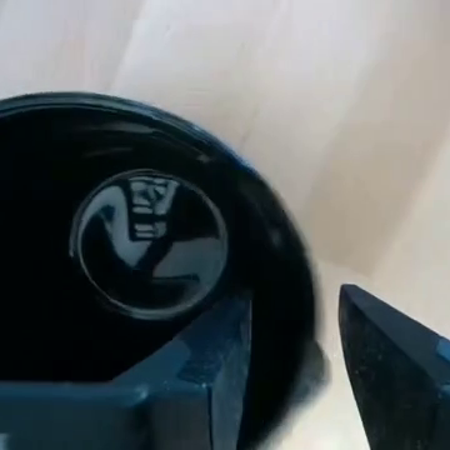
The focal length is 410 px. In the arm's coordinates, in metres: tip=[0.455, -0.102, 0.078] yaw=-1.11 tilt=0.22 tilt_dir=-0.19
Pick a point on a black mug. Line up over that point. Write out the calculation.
Black mug: pixel (1, 238)
Going straight down, the gripper lands at: (255, 241)
Error right in the image ≈ -0.094 m
Error up in the image ≈ 0.011 m
Image right, in the arm's axes = (cos(yaw), sin(yaw)) = (cos(-1.11), sin(-1.11)) = (0.445, -0.896)
Image up, in the arm's axes = (-sin(yaw), cos(yaw)) = (0.896, 0.445)
Move = error right × image right + error up × image up = -0.094 × (0.445, -0.896) + 0.011 × (0.896, 0.445) = (-0.032, 0.089) m
New position = tip + move = (0.455, -0.102) + (-0.032, 0.089) = (0.423, -0.013) m
Distance to move = √((-0.032)² + 0.089²) = 0.095 m
Lined up before the move (within 0.02 m)? 0.095 ≥ 0.02, so no
